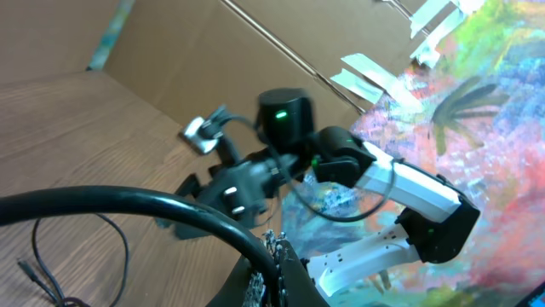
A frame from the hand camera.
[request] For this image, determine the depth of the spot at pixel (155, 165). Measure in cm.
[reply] Approximately 75.8 cm.
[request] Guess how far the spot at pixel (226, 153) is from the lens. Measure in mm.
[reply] I'd say 340 mm.
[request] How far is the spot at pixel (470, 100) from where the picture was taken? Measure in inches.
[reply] I'd say 37.0 in.
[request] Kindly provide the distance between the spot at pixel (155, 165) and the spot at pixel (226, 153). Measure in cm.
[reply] That's roughly 49.6 cm.
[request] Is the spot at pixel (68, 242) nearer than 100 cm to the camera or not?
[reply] yes
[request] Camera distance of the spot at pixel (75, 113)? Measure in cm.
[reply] The camera is 70.9 cm from the spot at pixel (75, 113).
